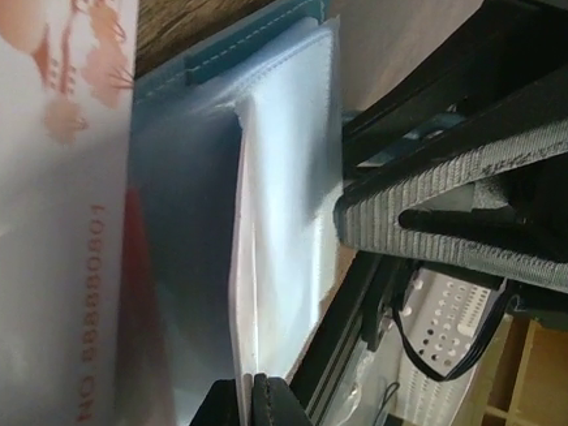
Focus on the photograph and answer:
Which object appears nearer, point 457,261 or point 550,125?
point 550,125

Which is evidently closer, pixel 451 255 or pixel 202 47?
pixel 202 47

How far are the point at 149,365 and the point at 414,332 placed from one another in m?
0.612

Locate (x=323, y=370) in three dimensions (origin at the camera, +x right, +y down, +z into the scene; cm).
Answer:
(2.1, 8.4, 27.3)

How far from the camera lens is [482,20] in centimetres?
15.2

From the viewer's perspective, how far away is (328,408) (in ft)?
0.993

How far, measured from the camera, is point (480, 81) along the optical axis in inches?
5.96

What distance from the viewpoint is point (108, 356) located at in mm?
63

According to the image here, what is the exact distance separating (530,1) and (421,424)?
785mm

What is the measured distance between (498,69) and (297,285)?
87mm

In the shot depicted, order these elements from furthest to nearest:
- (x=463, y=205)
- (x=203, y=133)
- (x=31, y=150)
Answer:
(x=463, y=205) → (x=203, y=133) → (x=31, y=150)

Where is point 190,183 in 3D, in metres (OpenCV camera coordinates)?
(-0.015, -0.005, 0.083)

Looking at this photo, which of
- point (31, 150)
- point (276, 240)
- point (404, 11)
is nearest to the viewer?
point (31, 150)

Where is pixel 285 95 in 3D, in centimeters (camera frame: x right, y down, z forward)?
(0.0, -2.2, 9.5)

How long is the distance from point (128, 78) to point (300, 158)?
0.052 metres

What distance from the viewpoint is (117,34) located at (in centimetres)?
6.3

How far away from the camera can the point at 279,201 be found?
0.104 metres

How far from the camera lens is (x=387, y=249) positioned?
138 millimetres

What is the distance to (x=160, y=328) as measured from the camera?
0.088m

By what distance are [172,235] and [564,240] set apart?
112mm

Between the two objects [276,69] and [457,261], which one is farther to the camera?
[457,261]

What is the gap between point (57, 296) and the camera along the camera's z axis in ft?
0.178

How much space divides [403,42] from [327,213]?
12.4cm
